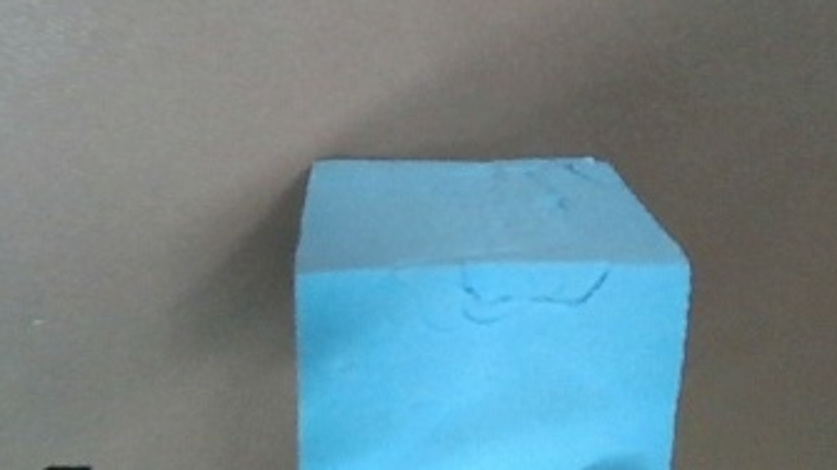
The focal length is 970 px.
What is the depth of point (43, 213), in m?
0.200
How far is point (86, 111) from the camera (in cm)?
19.5
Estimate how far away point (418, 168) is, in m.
0.196
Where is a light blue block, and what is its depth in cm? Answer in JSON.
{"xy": [493, 311], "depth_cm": 14.4}
